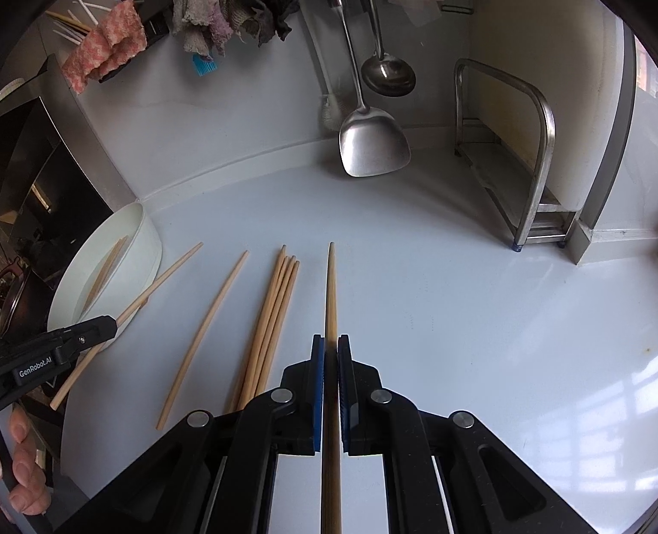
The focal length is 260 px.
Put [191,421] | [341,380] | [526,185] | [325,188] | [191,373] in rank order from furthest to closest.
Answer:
[325,188]
[526,185]
[191,373]
[341,380]
[191,421]

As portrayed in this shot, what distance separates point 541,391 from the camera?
14.4cm

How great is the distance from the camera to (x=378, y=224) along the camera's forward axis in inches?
11.78

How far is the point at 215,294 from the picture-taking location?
29.1 cm

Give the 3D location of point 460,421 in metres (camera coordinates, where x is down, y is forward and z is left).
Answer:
(0.044, 0.059, -0.038)

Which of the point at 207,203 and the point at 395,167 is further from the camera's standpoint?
the point at 207,203

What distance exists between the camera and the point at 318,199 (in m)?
0.356

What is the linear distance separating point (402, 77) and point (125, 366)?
0.517 metres

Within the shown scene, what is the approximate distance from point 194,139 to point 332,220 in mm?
314

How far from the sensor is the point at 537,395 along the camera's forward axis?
14.3cm

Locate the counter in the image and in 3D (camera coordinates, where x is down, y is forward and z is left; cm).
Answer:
[456,292], at (2.2, 22.2, -11.7)

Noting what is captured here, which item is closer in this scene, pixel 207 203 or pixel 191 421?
pixel 191 421

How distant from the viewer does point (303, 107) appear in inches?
14.33

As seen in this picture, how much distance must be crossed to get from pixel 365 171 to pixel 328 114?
0.112 meters

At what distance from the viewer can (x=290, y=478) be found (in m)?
0.154

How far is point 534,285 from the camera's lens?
0.202 m

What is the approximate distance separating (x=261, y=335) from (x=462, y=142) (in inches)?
15.35

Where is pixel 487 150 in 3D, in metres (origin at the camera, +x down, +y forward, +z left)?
(-0.180, 0.318, -0.237)
